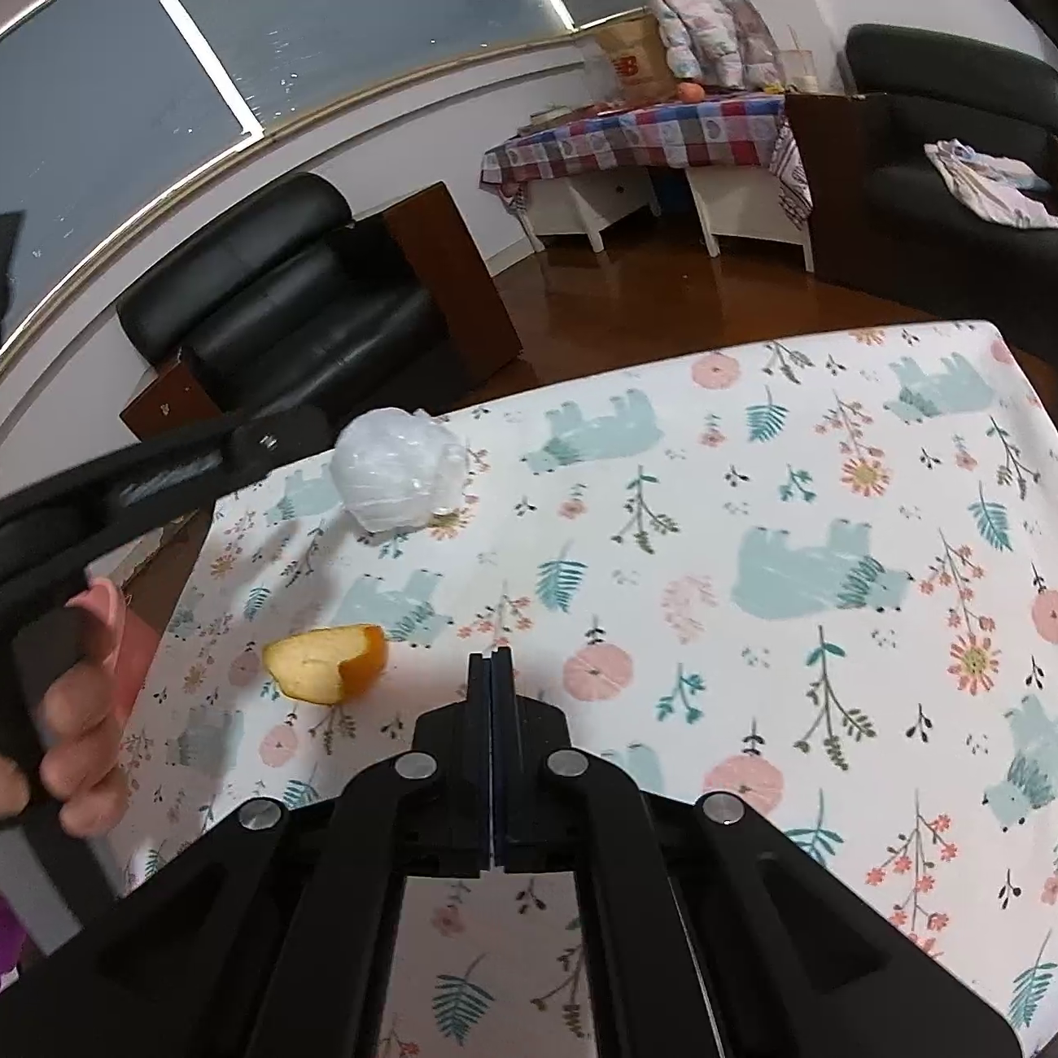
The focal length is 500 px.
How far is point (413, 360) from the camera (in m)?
1.140
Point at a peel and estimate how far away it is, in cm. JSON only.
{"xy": [329, 664], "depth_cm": 17.7}
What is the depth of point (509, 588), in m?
0.196
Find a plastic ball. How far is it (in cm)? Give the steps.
Location: (397, 472)
Edge pixels: (339, 494), (462, 440)
Size in the image = √((462 − 339)² + (494 − 440)²) = 134 px
Physical size ≈ 6.0 cm
Distance = focal length × physical size / size in the image = 500 × 6.0 / 134 = 22.4 cm
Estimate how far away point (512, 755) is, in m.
0.084
